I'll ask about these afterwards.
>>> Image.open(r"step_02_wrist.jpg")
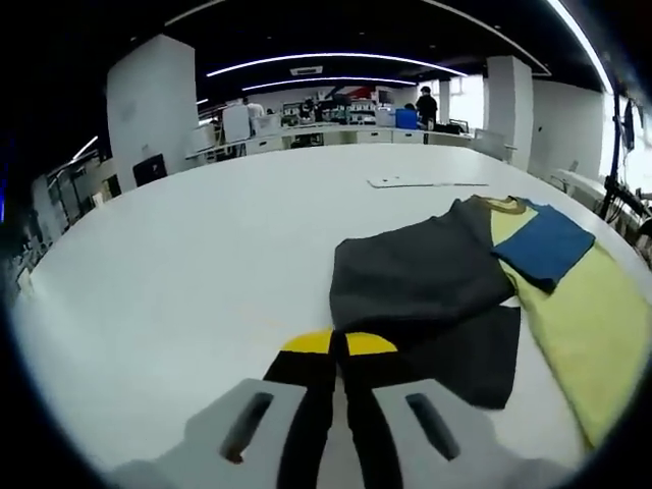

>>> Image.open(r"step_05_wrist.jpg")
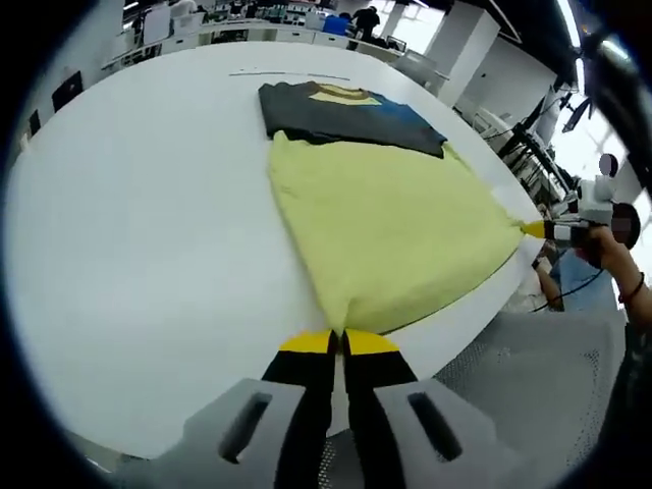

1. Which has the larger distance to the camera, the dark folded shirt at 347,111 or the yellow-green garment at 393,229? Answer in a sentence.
Between the dark folded shirt at 347,111 and the yellow-green garment at 393,229, the greater distance from the camera belongs to the dark folded shirt.
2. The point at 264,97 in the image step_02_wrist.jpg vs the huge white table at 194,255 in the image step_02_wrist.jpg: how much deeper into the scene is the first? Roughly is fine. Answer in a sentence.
The extra depth of the point at 264,97 in the image step_02_wrist.jpg over the huge white table at 194,255 in the image step_02_wrist.jpg is 511 cm.
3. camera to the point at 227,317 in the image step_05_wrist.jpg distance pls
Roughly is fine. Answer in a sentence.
Measured from the camera, the point at 227,317 in the image step_05_wrist.jpg is 12 cm away.
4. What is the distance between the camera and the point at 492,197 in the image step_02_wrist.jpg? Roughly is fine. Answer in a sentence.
Looking through the camera, the point at 492,197 in the image step_02_wrist.jpg is about 34 cm away.
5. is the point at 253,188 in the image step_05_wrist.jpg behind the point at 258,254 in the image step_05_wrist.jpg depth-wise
Yes
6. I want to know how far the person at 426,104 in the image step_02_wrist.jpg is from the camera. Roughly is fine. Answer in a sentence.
From the lens, the person at 426,104 in the image step_02_wrist.jpg is about 353 cm away.
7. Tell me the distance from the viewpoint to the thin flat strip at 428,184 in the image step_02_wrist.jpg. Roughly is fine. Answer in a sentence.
From the lens, the thin flat strip at 428,184 in the image step_02_wrist.jpg is about 38 cm away.
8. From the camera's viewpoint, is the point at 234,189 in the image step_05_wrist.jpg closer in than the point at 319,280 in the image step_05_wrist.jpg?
No
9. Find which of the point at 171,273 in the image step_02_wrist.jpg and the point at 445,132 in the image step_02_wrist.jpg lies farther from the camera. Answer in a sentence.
Ranking the point at 171,273 in the image step_02_wrist.jpg and the point at 445,132 in the image step_02_wrist.jpg by depth, the farther comes out as the point at 445,132 in the image step_02_wrist.jpg.
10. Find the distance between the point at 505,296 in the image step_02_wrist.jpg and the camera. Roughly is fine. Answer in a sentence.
Judging by eye, the point at 505,296 in the image step_02_wrist.jpg is 14 cm from the camera.
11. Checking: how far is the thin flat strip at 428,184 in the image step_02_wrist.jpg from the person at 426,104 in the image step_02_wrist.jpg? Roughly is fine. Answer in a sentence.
The distance separating the thin flat strip at 428,184 in the image step_02_wrist.jpg and the person at 426,104 in the image step_02_wrist.jpg is roughly 448 cm.
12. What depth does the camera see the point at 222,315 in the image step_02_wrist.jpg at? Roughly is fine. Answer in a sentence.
The estimated depth of the point at 222,315 in the image step_02_wrist.jpg from the camera is 15 cm.
